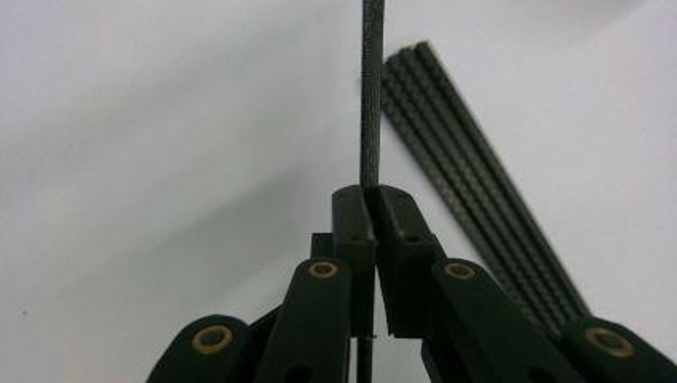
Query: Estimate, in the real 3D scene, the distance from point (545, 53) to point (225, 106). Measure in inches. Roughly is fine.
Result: approximately 6 in
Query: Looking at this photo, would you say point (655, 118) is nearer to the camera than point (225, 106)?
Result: nope
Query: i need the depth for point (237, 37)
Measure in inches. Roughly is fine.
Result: approximately 6 in
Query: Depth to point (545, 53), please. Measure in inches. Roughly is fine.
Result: approximately 6 in
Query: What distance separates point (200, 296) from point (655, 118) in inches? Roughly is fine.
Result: approximately 9 in
